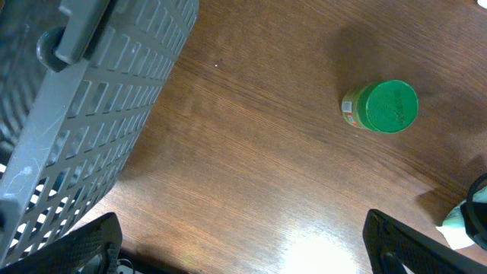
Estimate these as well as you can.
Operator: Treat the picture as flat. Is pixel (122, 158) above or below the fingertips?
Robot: Above.
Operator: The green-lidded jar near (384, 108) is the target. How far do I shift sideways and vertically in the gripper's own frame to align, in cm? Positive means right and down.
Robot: [17.3, 2.9]
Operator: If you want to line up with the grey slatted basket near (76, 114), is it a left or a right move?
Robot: left
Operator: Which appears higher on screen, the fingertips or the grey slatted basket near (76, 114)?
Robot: The grey slatted basket near (76, 114).
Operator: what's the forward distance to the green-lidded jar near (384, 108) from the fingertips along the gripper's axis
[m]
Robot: 0.219
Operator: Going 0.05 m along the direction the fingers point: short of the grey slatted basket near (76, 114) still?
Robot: Yes.
